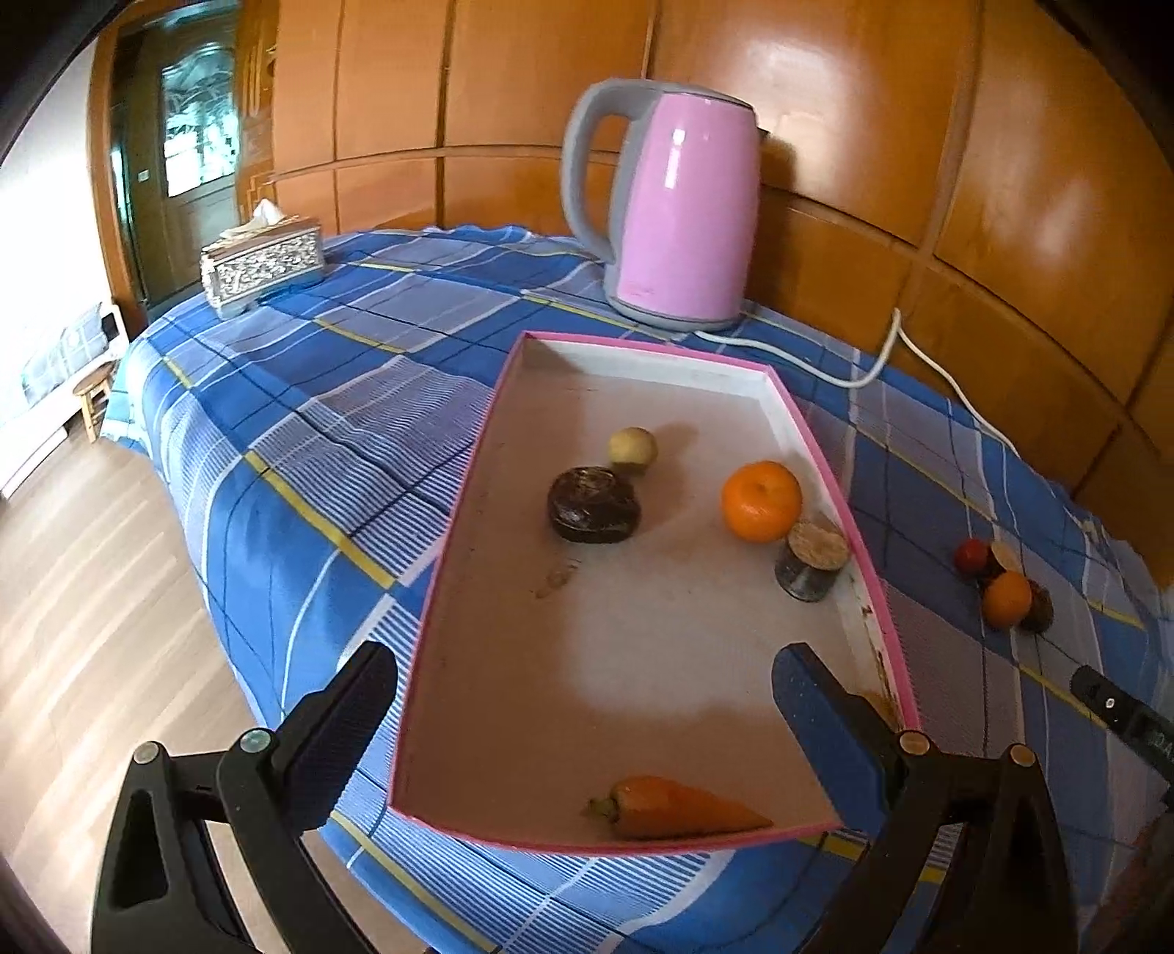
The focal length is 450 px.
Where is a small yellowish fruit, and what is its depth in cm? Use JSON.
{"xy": [632, 447], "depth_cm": 23.7}
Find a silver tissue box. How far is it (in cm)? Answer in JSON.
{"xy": [263, 260], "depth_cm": 40.7}
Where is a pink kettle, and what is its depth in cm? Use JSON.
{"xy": [672, 212], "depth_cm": 32.9}
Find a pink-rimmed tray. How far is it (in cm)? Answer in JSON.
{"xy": [470, 513], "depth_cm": 20.3}
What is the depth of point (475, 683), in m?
0.16
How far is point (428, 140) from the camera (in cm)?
57.7
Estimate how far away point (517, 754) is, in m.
0.14
